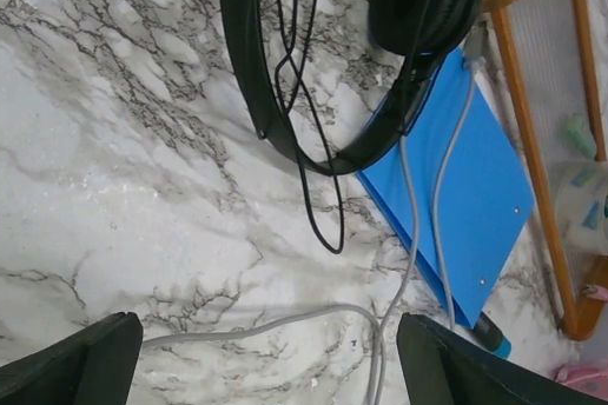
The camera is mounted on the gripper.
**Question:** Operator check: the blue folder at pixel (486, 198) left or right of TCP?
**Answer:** Right

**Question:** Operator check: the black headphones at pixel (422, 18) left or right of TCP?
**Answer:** Right

